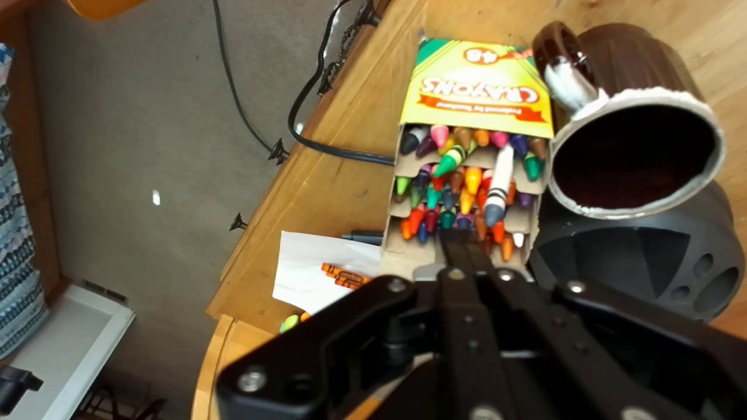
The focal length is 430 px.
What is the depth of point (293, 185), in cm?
40.1
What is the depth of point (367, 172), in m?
0.36
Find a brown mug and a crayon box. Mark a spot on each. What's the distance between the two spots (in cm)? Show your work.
Brown mug: pixel (636, 144), depth ≈ 23.3 cm
Crayon box: pixel (478, 89), depth ≈ 22.6 cm
Difference in the image plane ≈ 9.2 cm
Depth difference = 23.3 − 22.6 = 0.7 cm
Total distance = √(difference in the image plane² + depth difference²) = √(9.2² + 0.7²) = 9.2 cm
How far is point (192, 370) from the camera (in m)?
3.48
